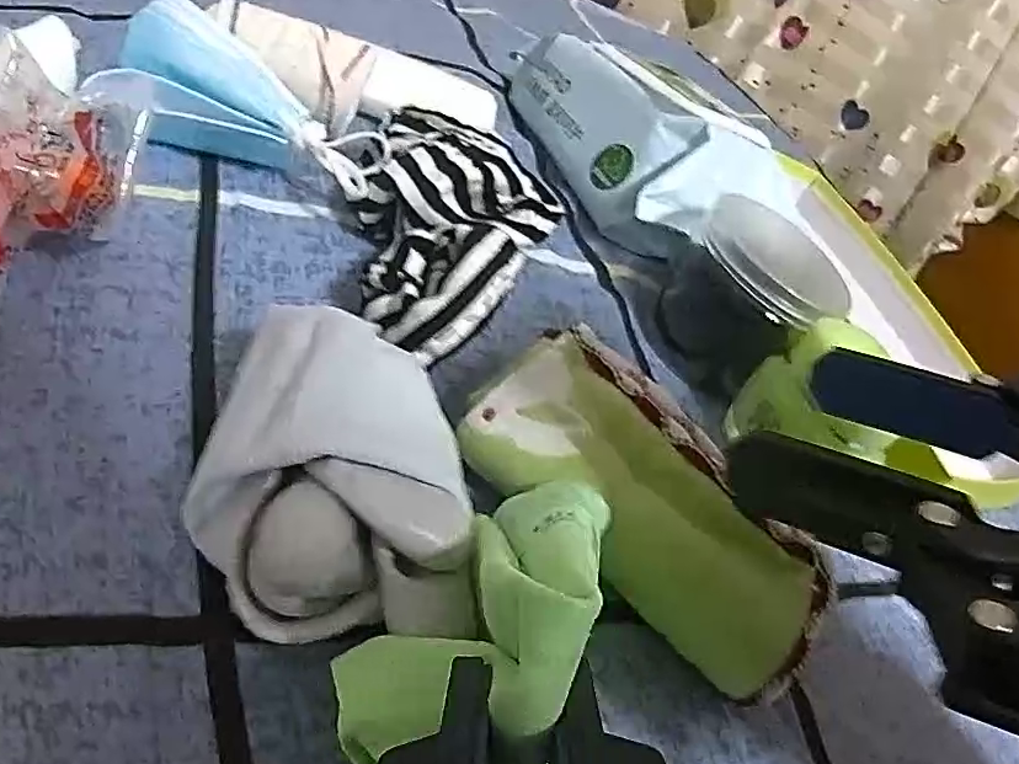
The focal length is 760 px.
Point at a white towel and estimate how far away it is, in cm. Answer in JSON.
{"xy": [327, 470], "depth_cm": 14.2}
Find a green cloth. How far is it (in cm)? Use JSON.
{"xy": [539, 593], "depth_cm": 11.1}
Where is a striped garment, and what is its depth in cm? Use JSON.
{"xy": [437, 165], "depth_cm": 23.6}
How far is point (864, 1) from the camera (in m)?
0.80
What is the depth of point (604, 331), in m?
0.28
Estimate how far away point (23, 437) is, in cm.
15.6
